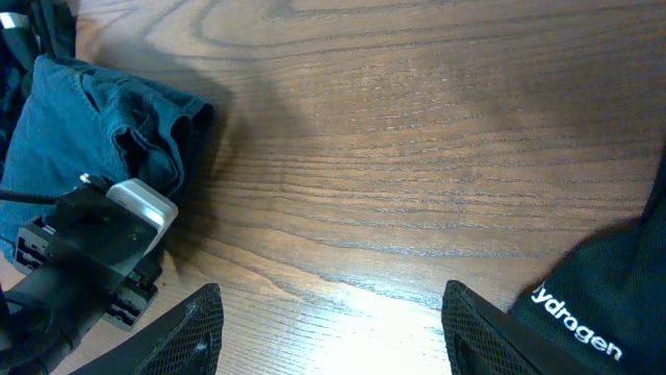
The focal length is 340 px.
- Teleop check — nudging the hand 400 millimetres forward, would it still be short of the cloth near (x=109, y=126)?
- no
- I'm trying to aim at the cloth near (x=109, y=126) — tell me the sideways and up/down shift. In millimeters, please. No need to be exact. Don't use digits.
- left one hundred seventy millimetres, up six millimetres
